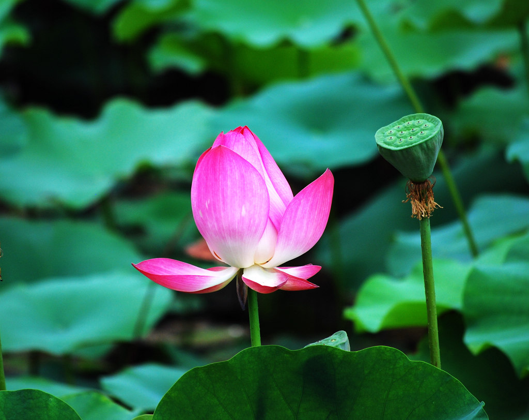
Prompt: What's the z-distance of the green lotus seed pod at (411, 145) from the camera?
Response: 36.3 inches

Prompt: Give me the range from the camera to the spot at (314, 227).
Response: 38.7 inches

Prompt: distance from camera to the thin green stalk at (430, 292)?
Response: 38.6 inches

